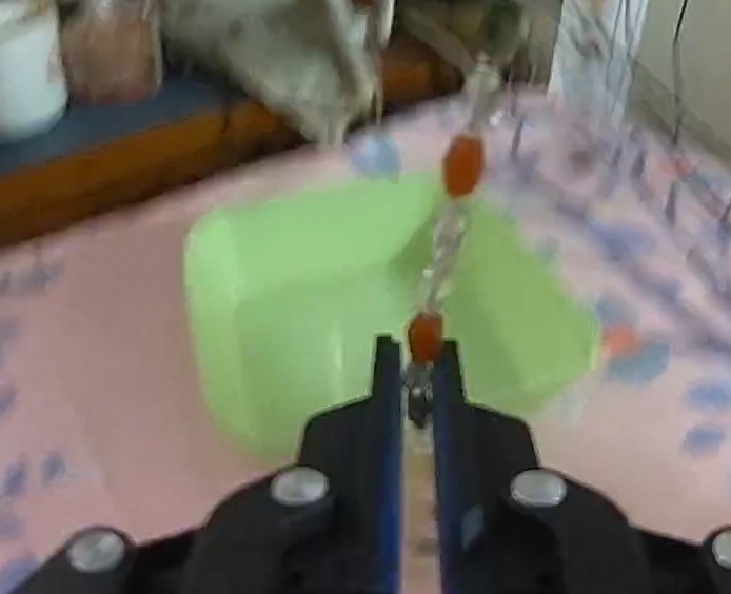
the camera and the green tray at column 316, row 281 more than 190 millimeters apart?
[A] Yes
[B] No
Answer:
A
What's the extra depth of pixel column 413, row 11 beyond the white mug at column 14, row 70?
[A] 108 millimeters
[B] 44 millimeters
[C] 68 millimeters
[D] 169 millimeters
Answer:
D
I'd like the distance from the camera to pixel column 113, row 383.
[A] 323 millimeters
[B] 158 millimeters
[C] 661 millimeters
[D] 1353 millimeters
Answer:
A
